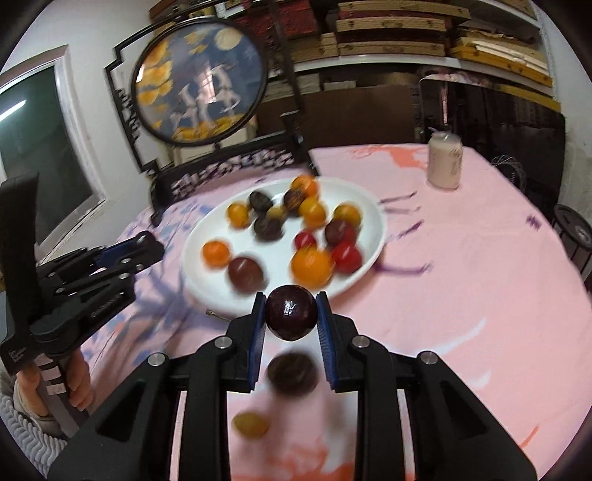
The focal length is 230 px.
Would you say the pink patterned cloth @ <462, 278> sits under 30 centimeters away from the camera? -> yes
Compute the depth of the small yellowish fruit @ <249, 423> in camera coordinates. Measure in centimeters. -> I'd say 12.0 centimeters.
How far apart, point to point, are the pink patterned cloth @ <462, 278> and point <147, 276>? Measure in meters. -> Best guess: 0.428 meters.
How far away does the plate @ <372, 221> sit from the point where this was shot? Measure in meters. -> Depth: 0.262 meters.
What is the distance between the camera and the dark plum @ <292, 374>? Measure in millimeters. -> About 144 millimeters from the camera.
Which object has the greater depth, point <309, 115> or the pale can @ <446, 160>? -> It would be point <309, 115>.
